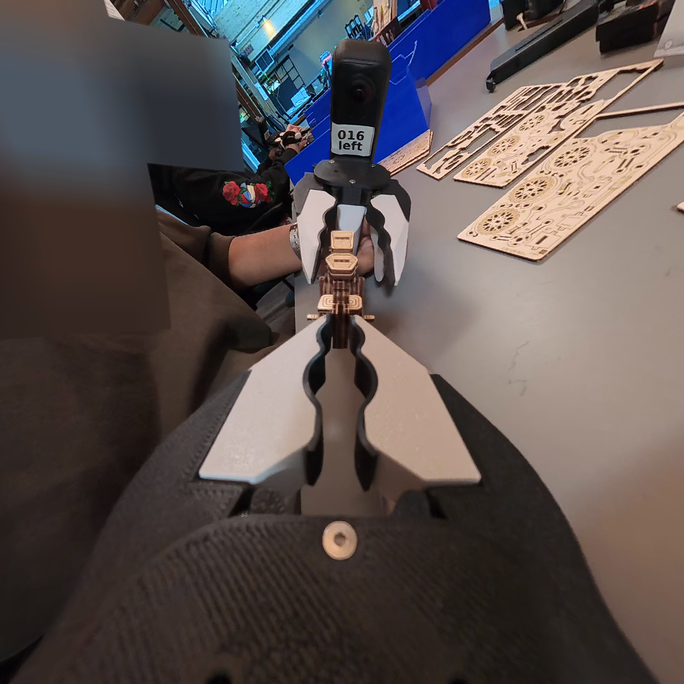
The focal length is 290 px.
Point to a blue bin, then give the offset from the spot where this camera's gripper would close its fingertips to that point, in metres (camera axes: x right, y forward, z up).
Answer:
(436,66), offset (0.247, 0.595, 0.703)

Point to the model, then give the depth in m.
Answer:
(340, 292), 0.160 m

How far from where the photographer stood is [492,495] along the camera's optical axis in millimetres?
61

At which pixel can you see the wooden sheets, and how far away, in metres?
(555, 192), 0.239 metres

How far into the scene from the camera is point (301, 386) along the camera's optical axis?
0.09 metres

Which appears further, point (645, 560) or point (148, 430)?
point (148, 430)

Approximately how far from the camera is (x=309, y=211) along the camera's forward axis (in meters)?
0.23

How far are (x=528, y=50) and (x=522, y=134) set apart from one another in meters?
0.23

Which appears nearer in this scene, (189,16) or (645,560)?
(645,560)

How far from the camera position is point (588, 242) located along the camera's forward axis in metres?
0.20

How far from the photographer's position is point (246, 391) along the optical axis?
8.6 centimetres

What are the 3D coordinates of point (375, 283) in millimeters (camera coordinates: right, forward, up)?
(37, 319, 66)

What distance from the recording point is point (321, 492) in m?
0.20

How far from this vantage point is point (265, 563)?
4.7 centimetres

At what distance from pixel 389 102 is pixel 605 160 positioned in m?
0.38

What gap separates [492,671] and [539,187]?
321 mm

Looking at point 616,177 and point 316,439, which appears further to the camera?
point 616,177

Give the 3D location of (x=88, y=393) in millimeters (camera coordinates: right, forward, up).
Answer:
(-171, 194, -35)

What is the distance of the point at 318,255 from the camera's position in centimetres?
20.9

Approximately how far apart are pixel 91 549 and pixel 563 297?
319 mm

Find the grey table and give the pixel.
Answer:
[518, 351]
